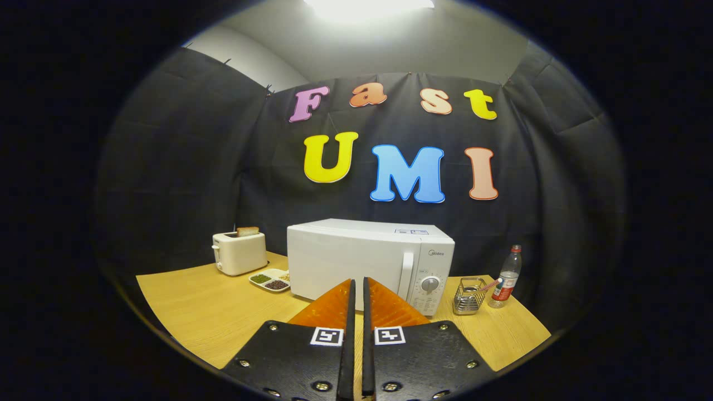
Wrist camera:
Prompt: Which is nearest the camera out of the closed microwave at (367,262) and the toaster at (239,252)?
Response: The closed microwave.

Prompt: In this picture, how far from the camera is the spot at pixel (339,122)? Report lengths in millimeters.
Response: 912 millimeters.

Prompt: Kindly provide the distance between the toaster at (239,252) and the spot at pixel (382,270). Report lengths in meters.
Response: 0.510 meters.

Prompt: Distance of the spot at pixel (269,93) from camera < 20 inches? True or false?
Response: False.

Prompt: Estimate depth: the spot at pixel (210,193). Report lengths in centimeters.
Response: 78.0 centimeters.

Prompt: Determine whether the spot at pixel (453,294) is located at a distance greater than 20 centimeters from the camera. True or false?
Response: True.

